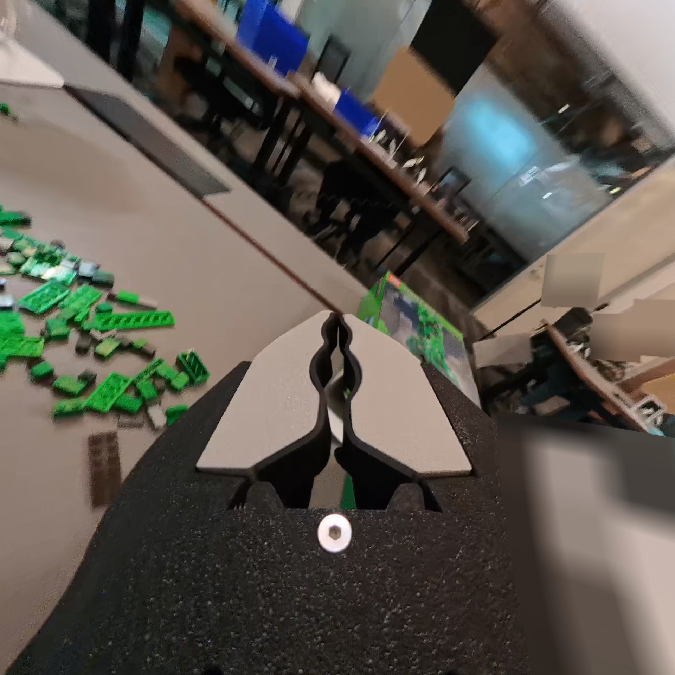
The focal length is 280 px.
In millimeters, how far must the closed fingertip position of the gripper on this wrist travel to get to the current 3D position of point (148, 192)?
424

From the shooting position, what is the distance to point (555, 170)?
9.849 feet

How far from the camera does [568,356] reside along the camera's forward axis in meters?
1.867

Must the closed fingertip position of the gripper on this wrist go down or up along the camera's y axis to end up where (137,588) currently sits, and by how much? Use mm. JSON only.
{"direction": "down", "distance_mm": 48}

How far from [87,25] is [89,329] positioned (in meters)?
2.303

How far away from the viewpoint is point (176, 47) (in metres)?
2.171

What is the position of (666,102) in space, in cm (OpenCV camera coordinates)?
(294.2, -209.9, 253.3)

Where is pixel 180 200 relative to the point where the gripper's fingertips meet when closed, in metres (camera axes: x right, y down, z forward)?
(-0.243, -0.202, 0.295)

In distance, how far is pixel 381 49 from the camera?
9.439 feet

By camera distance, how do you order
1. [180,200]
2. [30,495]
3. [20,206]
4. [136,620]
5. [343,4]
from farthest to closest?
1. [343,4]
2. [180,200]
3. [20,206]
4. [30,495]
5. [136,620]

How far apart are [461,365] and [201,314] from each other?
0.427m

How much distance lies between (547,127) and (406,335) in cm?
378.9

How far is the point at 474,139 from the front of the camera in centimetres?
304.8

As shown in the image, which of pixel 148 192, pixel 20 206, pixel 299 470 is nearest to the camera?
pixel 299 470

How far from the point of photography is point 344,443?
7.8 cm

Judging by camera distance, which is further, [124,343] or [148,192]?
[148,192]

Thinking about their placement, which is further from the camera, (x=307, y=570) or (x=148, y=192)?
(x=148, y=192)

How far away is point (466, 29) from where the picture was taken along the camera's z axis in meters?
1.076

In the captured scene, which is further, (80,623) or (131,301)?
(131,301)

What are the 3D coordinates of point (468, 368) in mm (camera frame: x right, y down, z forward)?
(240, 57, 521)

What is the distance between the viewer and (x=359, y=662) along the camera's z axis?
0.037 metres

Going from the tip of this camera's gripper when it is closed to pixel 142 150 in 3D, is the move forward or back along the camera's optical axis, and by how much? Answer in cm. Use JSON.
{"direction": "forward", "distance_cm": 31.9}

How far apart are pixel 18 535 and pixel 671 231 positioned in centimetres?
485.0

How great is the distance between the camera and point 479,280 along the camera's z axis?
3800 mm

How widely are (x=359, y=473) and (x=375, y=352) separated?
40 mm

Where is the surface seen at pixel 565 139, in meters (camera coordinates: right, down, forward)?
(2.311, -2.005, 2.866)
